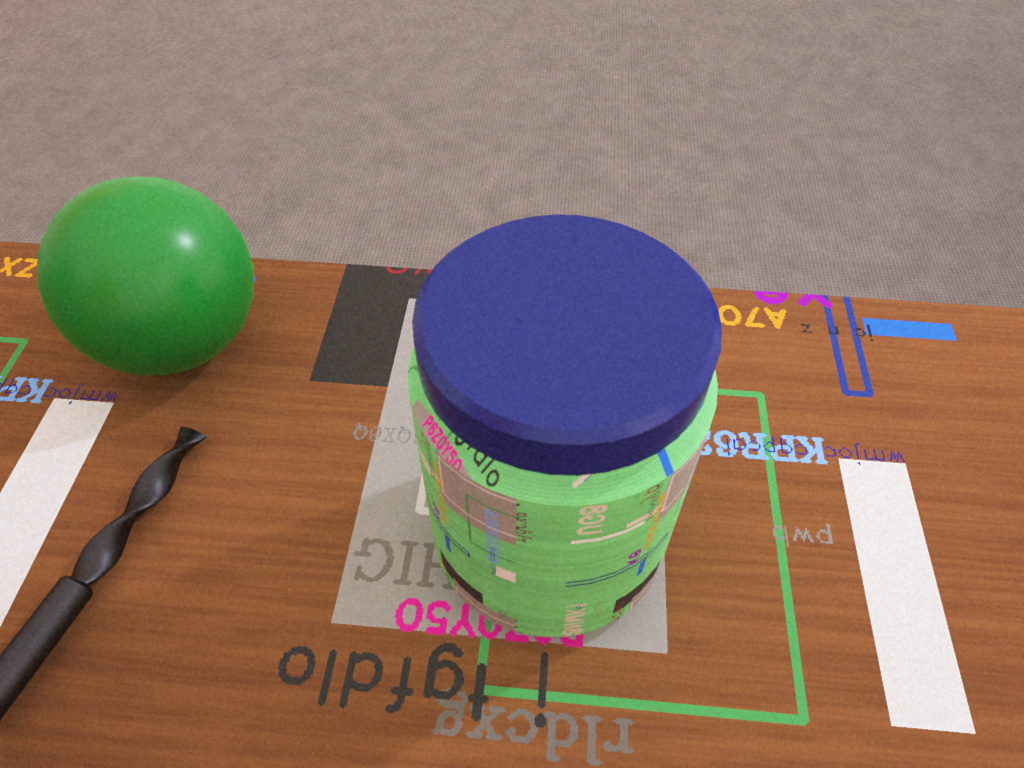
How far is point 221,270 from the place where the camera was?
0.248m

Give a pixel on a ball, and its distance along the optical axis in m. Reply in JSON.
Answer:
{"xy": [145, 275], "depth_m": 0.232}

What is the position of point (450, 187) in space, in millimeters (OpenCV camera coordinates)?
(-146, -467, 1834)

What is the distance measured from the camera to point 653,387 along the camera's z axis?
14.9 centimetres

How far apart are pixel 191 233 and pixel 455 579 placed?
135mm

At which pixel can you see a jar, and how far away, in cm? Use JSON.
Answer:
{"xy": [559, 415], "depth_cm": 14.5}

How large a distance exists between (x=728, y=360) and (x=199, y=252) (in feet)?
0.609

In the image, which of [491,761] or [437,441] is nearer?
[437,441]

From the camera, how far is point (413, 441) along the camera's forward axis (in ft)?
0.860

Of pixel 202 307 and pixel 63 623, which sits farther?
pixel 202 307

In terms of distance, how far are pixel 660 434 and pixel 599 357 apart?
0.064 feet

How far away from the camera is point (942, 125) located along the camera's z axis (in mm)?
1993

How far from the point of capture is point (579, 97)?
2069 mm

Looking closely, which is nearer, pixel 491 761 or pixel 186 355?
pixel 491 761

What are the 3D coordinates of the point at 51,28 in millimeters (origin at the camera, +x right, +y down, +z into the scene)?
(-1366, -1054, 2289)

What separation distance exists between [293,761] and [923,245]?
184.1 centimetres

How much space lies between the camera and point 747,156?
1.911 m

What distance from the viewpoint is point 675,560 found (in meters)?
0.236

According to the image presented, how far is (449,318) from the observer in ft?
0.526
